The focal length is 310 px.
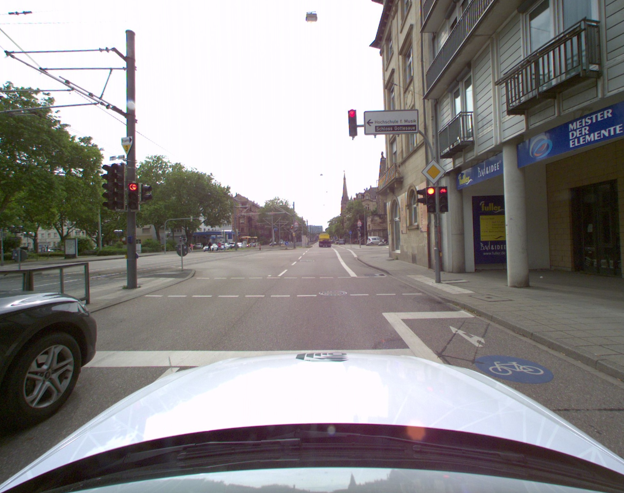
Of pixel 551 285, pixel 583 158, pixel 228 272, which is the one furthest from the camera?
pixel 228 272

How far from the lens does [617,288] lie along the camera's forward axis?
290 inches

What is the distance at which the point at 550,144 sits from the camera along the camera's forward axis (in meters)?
7.00

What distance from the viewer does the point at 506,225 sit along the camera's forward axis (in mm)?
8452

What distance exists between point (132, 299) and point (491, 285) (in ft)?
31.5

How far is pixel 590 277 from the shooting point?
924 centimetres

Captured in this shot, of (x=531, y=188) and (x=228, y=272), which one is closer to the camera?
(x=531, y=188)

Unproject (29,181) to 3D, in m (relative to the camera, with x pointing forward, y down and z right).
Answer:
(28.16, -5.85, -25.45)

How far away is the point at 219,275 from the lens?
13.3m

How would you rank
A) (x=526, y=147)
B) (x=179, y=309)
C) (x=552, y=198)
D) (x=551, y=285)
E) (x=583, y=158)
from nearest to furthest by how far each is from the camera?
(x=179, y=309), (x=526, y=147), (x=551, y=285), (x=583, y=158), (x=552, y=198)

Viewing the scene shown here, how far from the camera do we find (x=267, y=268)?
55.2 feet

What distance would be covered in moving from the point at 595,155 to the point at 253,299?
37.8 feet

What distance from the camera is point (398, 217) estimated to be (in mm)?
19834

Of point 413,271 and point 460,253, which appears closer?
point 460,253

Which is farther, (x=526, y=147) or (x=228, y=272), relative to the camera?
(x=228, y=272)

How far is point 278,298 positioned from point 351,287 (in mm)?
2557

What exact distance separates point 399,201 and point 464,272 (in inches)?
286

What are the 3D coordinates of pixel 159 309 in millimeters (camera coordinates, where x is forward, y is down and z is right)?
(6788, 1334, -3280)

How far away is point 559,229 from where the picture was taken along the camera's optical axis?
1140 centimetres

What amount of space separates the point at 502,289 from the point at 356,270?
25.5 ft

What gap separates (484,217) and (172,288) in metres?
11.6

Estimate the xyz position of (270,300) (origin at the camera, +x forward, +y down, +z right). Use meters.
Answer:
(7.59, 1.30, -1.00)

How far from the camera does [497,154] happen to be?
902 centimetres
